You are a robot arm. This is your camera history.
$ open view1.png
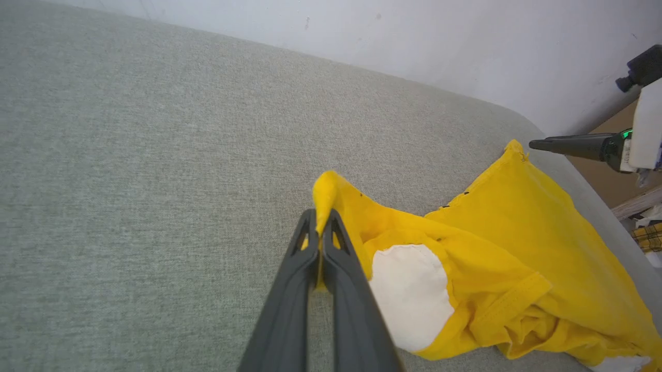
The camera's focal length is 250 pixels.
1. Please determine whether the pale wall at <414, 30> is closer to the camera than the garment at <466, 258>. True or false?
false
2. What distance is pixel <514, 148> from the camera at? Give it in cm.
34.6 centimetres
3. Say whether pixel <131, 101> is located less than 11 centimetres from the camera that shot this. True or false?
false
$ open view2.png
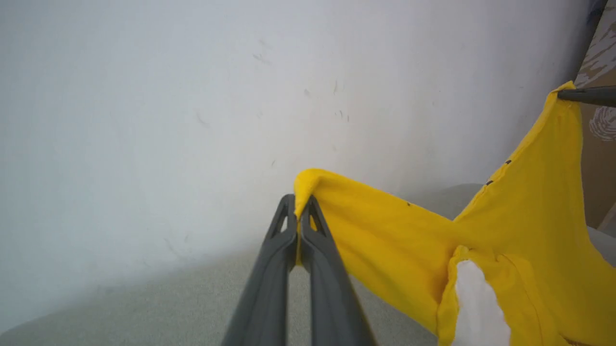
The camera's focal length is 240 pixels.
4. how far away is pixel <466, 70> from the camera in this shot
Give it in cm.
57.2 centimetres
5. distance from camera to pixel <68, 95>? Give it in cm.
34.0 centimetres
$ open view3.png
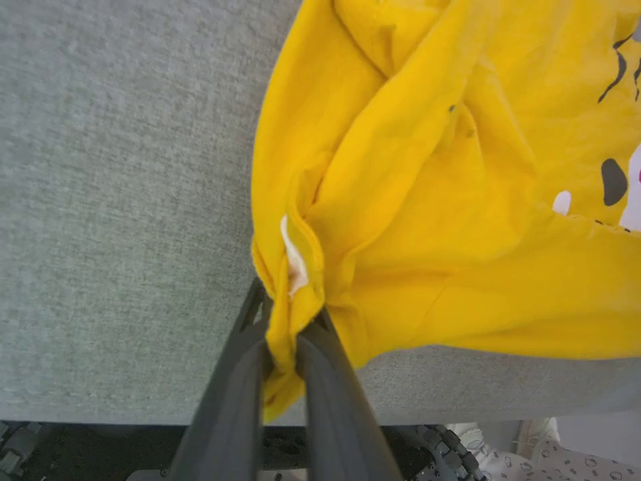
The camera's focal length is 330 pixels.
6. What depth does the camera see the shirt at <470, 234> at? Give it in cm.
14.1 centimetres
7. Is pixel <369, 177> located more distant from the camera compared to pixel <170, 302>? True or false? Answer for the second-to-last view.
true
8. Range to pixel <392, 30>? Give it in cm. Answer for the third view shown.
10.7 centimetres
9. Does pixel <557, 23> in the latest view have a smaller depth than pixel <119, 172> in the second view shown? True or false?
true
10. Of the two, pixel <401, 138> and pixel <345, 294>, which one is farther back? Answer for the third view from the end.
pixel <401, 138>
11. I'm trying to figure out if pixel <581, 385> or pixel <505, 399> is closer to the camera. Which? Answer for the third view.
pixel <505, 399>
